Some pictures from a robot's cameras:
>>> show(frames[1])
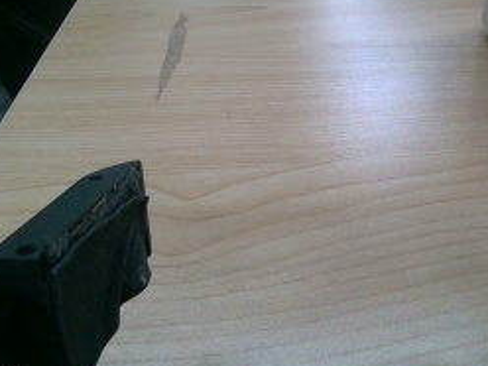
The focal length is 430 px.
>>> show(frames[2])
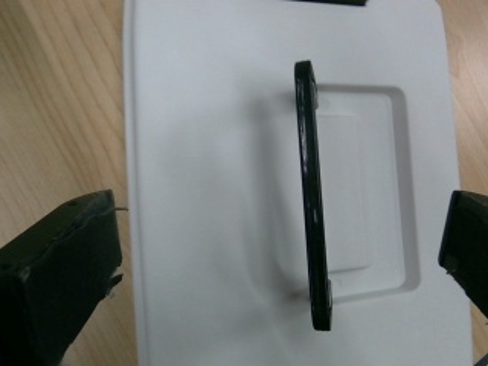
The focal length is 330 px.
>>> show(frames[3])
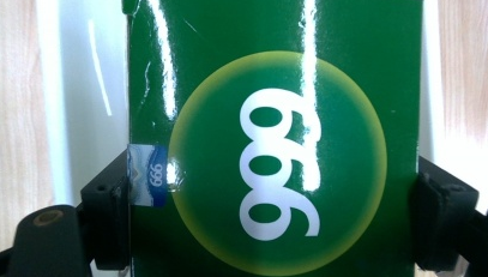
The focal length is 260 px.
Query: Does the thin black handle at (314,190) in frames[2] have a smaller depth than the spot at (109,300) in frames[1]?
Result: No.
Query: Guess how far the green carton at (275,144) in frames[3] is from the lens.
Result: Approximately 7.0 cm.
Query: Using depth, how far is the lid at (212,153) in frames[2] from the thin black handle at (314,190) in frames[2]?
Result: Approximately 5.5 cm.
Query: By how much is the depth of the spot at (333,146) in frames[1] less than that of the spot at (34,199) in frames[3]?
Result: 3.6 cm.
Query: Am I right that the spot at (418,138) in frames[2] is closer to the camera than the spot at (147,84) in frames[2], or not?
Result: No.
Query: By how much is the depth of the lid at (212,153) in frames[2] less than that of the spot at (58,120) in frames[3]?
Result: 6.6 cm.
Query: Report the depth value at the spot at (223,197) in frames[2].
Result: Approximately 15.4 cm.
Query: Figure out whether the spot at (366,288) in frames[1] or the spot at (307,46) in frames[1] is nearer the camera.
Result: The spot at (366,288) in frames[1].
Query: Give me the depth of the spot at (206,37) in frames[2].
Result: Approximately 15.6 cm.
